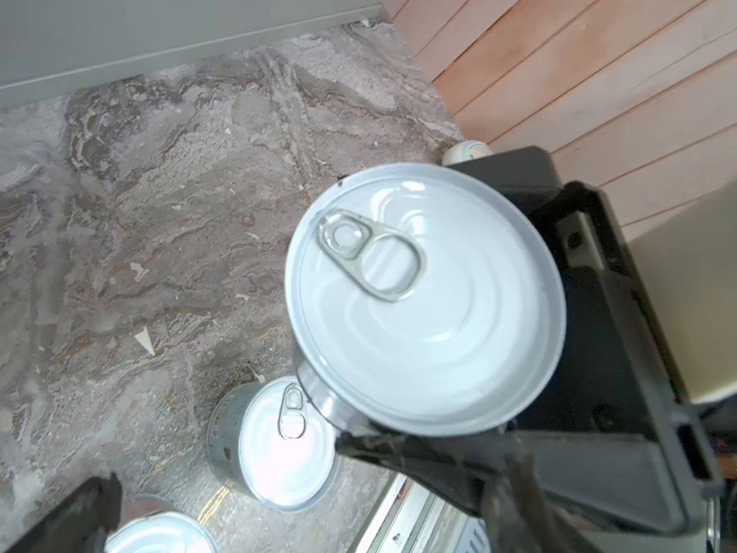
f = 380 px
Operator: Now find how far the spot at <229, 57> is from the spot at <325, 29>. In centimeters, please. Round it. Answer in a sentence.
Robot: Taking depth into account, the spot at <325, 29> and the spot at <229, 57> are 16 cm apart.
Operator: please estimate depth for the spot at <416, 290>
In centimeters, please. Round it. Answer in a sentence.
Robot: The picture puts the spot at <416, 290> at a depth of 11 cm.
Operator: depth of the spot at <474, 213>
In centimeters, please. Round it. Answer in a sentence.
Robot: The spot at <474, 213> appears at a camera distance of 12 cm.
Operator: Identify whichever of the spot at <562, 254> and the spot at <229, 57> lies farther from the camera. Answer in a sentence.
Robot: Of the spot at <562, 254> and the spot at <229, 57>, the more remote from the camera is the spot at <229, 57>.
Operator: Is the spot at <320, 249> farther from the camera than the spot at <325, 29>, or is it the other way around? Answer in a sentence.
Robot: Between the spot at <325, 29> and the spot at <320, 249>, the one that lies farther from the camera is the spot at <325, 29>.
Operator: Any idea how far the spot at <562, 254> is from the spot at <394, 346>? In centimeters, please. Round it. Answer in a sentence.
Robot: The real-world distance between the spot at <562, 254> and the spot at <394, 346> is approximately 9 cm.
